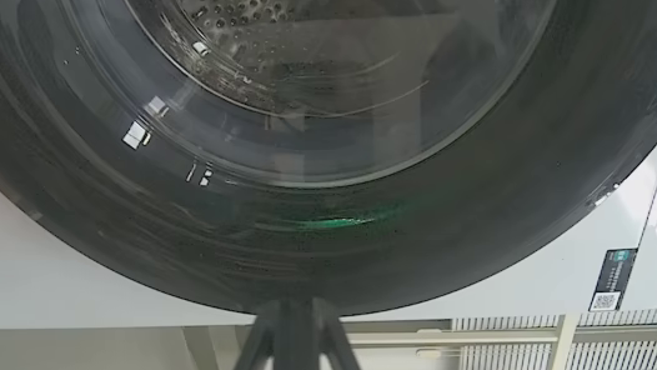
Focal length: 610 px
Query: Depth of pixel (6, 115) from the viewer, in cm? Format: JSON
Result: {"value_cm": 36.0}
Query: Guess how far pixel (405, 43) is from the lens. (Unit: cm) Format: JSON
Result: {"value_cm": 41.2}
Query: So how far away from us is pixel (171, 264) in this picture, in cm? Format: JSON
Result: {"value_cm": 41.1}
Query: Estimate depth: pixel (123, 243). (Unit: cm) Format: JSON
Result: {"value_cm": 40.2}
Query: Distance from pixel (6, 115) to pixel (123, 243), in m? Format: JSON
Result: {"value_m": 0.107}
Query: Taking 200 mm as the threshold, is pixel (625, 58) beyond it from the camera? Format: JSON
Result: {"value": true}
